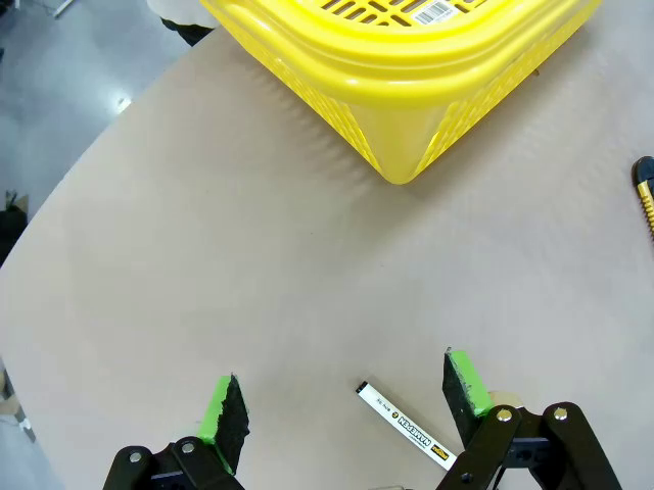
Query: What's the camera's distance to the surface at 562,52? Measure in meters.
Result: 0.244 m
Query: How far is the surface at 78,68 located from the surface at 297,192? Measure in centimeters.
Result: 211.9 cm
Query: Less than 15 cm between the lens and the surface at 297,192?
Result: no
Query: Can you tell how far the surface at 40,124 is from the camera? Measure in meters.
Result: 1.550 m
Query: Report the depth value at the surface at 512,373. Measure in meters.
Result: 0.219 m
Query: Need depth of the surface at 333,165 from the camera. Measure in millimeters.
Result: 260 mm
